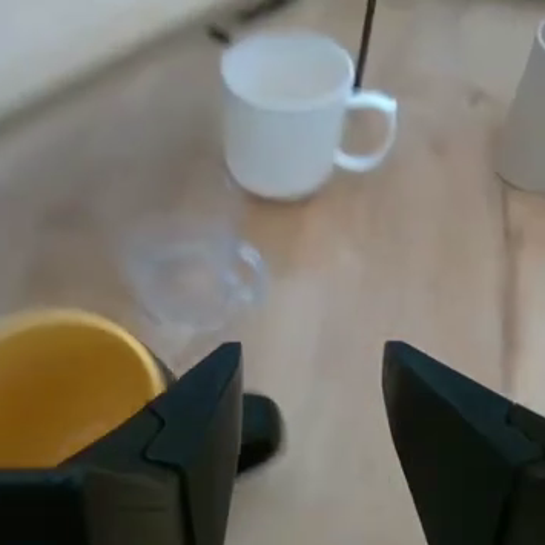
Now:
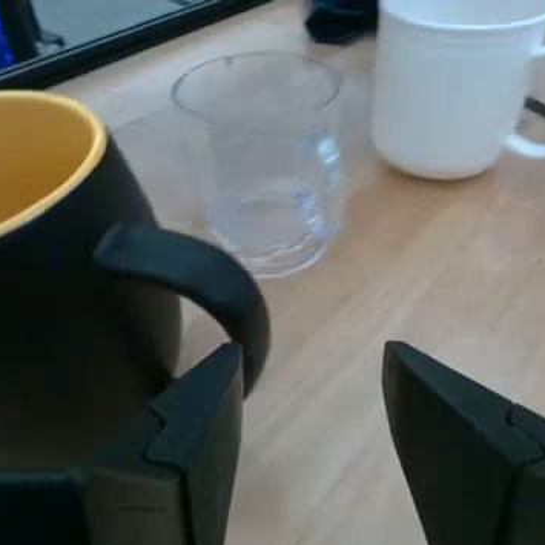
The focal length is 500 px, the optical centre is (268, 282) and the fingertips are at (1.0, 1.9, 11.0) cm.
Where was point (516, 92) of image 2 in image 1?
[338, 132]
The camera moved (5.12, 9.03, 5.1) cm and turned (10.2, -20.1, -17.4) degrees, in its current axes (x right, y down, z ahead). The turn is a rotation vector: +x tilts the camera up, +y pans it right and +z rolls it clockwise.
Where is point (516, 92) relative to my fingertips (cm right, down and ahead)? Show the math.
Same point in image 1: (338, 132)
Lens distortion: small
Corrected for the turn = (338, 132) rotated by (-10.2, 20.1, 17.4) degrees = (561, 270)
Parallax in y = 270 - 92 = 178 px
Pixels from centre = 270 - 282 = -12 px
Depth = (focal length * move down - pixels from centre * move ahead) / parallax = (500 * 9.03 - (-12) * 5.1) / 178 = (4515 - (-61.2)) / 178 = 4576.2 / 178 = 25.7 cm
Right of the camera: about 12.9 cm
Down from the camera: about -9.9 cm
From the fingertips = (right, down, depth) - fingertips = (12.9, -9.9, 25.7) - (1.0, 1.9, 11.0) = (11.9, -11.8, 14.7) cm
Is that point where the fingertips would close? no
